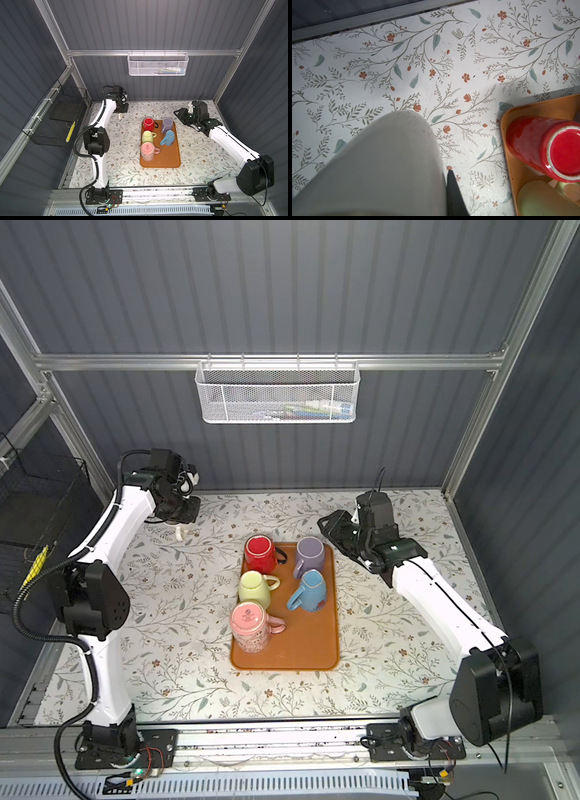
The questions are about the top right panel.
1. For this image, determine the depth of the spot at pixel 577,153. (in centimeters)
15.9
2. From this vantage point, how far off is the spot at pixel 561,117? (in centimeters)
24.1
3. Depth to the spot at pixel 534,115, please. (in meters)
0.242
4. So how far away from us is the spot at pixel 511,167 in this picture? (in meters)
0.242
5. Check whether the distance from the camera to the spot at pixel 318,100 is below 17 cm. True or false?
False.
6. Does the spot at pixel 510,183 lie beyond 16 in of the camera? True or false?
False.
